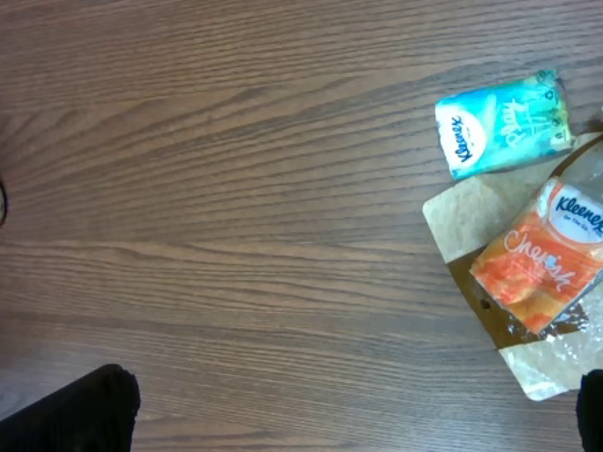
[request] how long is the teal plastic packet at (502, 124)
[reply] Approximately 7.2cm.
